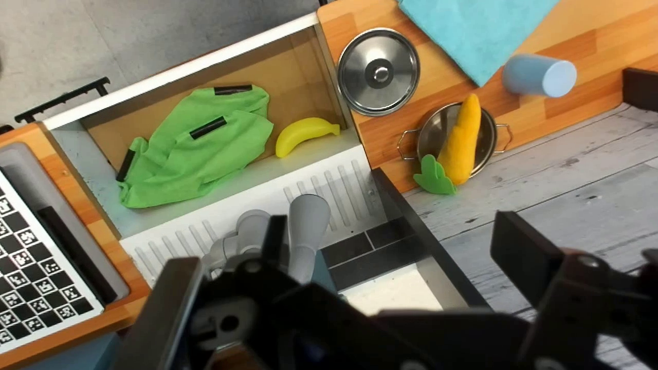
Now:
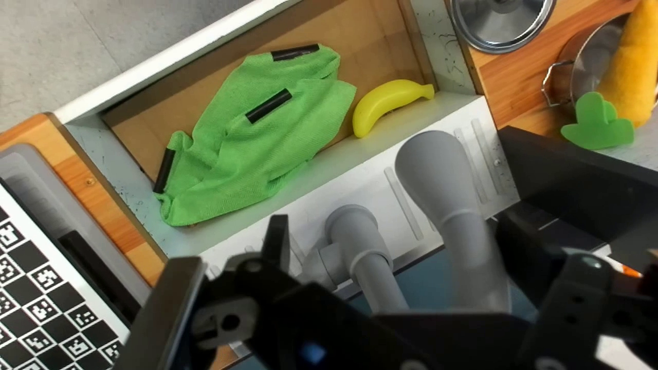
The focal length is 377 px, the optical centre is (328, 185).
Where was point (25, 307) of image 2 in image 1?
[11, 255]
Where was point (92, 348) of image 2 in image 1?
[55, 289]
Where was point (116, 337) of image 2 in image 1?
[72, 283]
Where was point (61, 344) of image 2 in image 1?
[34, 283]
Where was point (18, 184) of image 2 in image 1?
[12, 171]
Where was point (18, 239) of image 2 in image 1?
[10, 209]
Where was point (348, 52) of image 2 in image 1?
[277, 92]
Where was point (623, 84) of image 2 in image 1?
[451, 152]
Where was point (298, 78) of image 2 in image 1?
[235, 108]
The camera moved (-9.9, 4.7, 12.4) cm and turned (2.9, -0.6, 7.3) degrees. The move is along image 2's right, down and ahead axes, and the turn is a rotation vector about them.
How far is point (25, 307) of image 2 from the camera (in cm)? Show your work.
In image 1: (11, 255)
Lens distortion: small
With the camera's turn undone = (11, 255) rotated by (-2.9, 0.6, -7.3) degrees = (26, 314)
Shift in y = 314 - 307 = 7 px, too small to triangulate
Depth by eye ≈ 28.0 cm
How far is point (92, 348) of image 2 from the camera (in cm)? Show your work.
In image 1: (55, 289)
Lens distortion: small
With the camera's turn undone = (55, 289) rotated by (-2.9, 0.6, -7.3) degrees = (73, 343)
Shift in x = 73 - 92 = -19 px
Pixels from centre = 73 - 328 = -255 px
Depth = (focal length * move right - pixels from centre * move ahead) / shift = (377 * (-9.9) - (-255) * 12.4) / (-19) = (-3732.3 - (-3162)) / (-19) = -570.3 / (-19) = 30.0 cm
